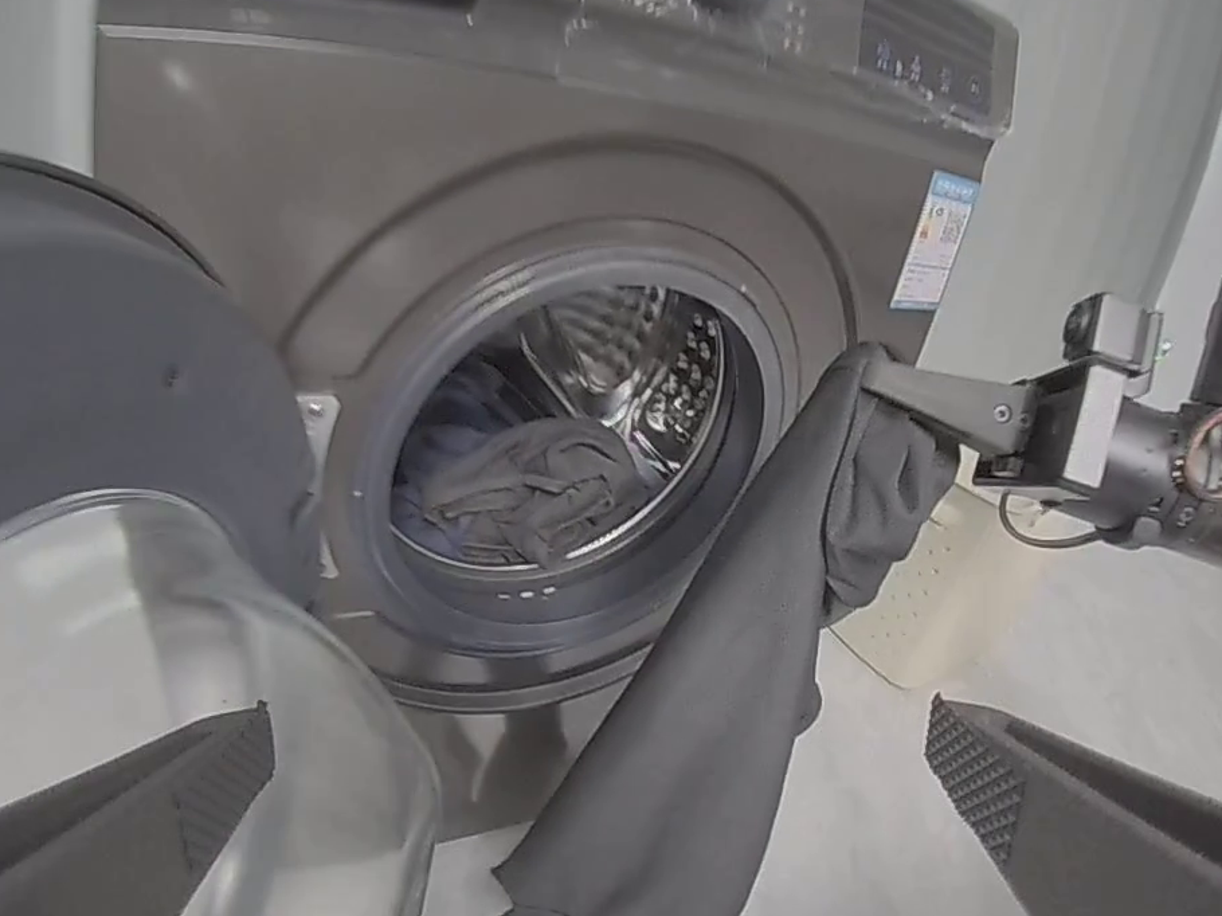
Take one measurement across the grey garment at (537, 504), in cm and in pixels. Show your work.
Real span ≈ 12.8 cm
Edge pixels: (497, 434), (565, 554)
Span in pixels = √((565 - 497)² + (554 - 434)²) = 138 px
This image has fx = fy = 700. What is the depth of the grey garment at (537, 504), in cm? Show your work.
Depth = focal length × real span / span in pixels = 700 × 12.8 / 138 = 64.9 cm
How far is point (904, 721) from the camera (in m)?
0.893
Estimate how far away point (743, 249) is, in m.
0.452
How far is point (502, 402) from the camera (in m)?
0.774
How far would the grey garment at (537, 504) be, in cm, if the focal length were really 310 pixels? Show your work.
Depth = focal length × real span / span in pixels = 310 × 12.8 / 138 = 28.8 cm
